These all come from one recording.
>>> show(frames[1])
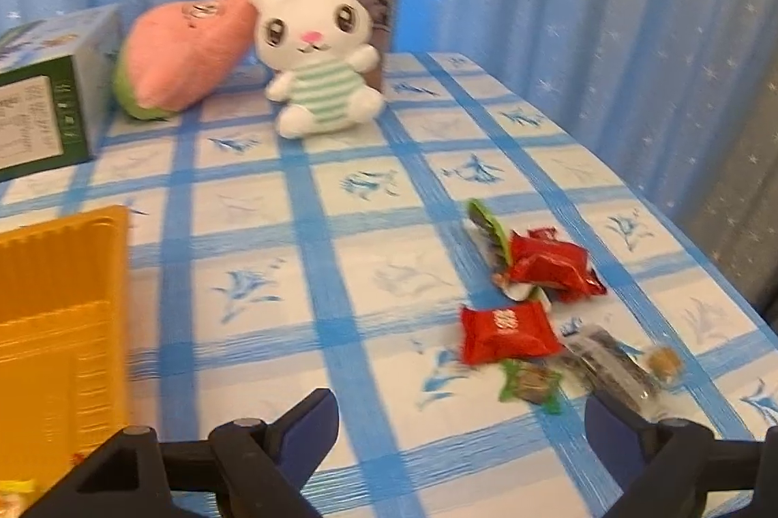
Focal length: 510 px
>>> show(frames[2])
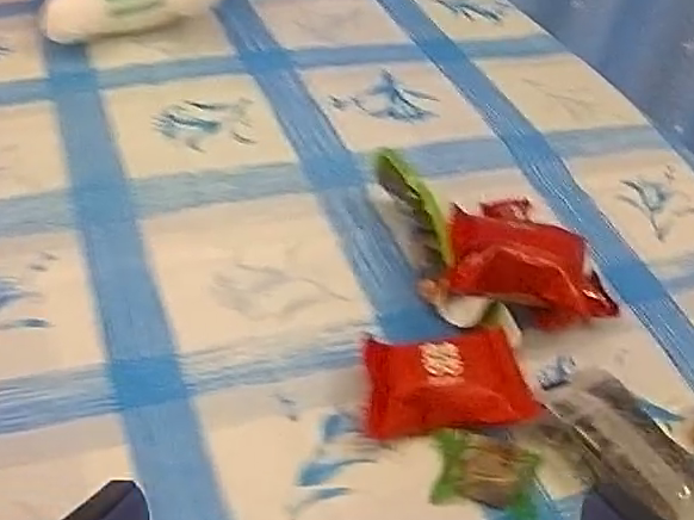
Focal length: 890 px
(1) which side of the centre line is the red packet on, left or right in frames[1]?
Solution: Right.
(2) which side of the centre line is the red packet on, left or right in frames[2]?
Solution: Right.
